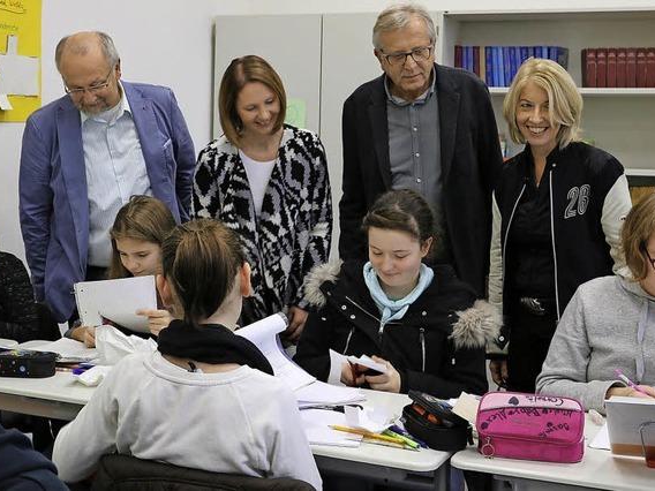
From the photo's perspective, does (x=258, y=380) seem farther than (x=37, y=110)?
No

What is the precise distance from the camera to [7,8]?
13.0 feet

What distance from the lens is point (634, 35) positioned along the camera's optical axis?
17.9 feet

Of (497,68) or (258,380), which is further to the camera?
(497,68)

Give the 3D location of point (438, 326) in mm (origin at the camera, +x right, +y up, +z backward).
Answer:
(331, -242, -2804)

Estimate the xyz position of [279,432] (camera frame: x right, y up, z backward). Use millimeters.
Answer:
(-95, -372, -1868)

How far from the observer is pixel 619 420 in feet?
6.78

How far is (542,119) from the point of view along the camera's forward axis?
9.96 ft

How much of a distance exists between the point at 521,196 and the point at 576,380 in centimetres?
78

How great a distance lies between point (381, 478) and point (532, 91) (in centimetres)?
144

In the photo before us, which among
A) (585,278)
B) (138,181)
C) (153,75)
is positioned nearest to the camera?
(585,278)

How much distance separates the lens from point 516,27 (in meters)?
5.70

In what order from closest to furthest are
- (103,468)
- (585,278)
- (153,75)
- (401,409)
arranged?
(103,468) < (401,409) < (585,278) < (153,75)

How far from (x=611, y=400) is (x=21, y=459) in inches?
51.2

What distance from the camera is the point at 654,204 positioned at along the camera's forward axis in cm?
243

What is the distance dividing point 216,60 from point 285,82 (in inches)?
18.8

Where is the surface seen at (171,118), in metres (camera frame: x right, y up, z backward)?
(-0.62, 0.51, -3.75)

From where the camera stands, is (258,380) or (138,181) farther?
(138,181)

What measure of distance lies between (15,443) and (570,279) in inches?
85.3

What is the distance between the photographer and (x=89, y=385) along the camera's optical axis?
2.68 metres

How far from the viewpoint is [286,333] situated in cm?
328

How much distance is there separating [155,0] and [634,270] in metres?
3.49

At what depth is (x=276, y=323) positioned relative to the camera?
2.48m
